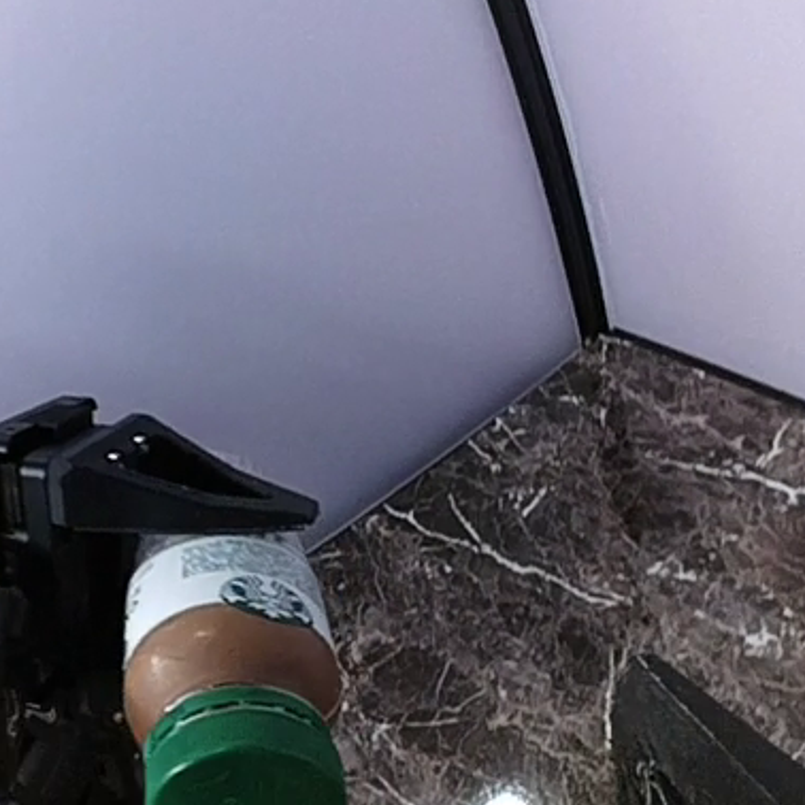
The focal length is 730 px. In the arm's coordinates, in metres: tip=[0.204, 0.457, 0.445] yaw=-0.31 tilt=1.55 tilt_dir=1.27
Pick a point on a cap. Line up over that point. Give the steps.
Cap: at (243, 771)
Going straight down, the gripper lands: below the picture
Gap right in the picture ≈ -0.023 m
Gap up in the picture ≈ 0.009 m
Picture right, in the arm's axes = (cos(yaw), sin(yaw)) = (cos(-0.31), sin(-0.31)) = (0.952, -0.305)
Picture up, in the arm's axes = (-sin(yaw), cos(yaw)) = (0.305, 0.952)
Move = gap right * picture right + gap up * picture up = -0.023 * (0.952, -0.305) + 0.009 * (0.305, 0.952) = (-0.019, 0.016) m
Goal = tip + move = (0.204, 0.457) + (-0.019, 0.016) = (0.185, 0.473) m
Length of the move = sqrt((-0.019)^2 + 0.016^2) = 0.025 m
Already lined up (within 0.02 m)? 0.025 >= 0.02, so no
